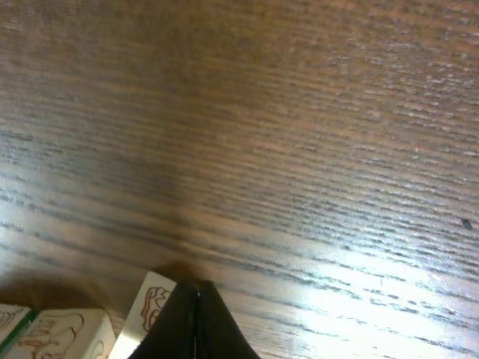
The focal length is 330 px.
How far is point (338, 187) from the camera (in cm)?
10.0
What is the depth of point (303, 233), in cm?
10.7
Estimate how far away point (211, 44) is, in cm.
9.2
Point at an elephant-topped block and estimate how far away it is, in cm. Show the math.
Position in the image: (69, 334)
Edges: (25, 334), (113, 334)
Size in pixels = 113 - 25 = 88 px
True size ~ 3.2 cm
Depth = focal length * true size / size in pixels = 330 * 3.2 / 88 = 12.0 cm
